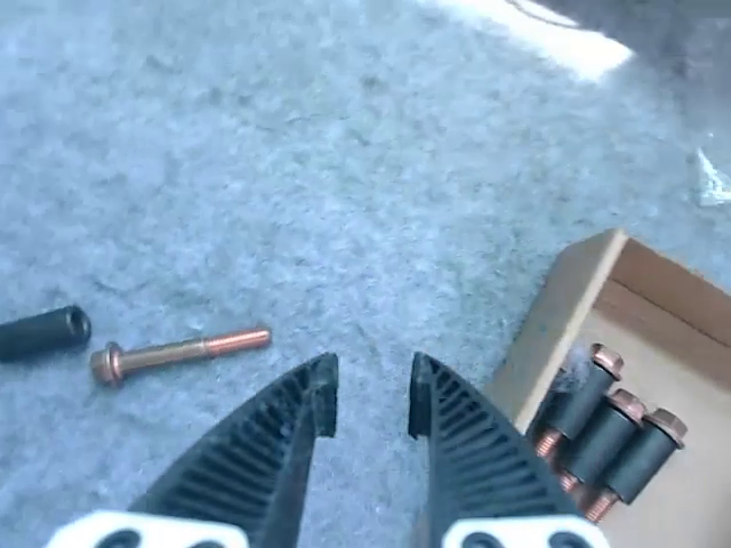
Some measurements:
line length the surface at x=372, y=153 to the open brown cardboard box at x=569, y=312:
12 centimeters
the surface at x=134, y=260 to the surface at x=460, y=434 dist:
19 centimeters
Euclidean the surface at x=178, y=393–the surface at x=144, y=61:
16 centimeters
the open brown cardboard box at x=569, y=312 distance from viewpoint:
20 centimeters
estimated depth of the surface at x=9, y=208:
24 centimeters
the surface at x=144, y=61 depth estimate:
25 centimeters
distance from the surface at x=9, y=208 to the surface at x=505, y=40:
25 centimeters
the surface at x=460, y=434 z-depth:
10 centimeters
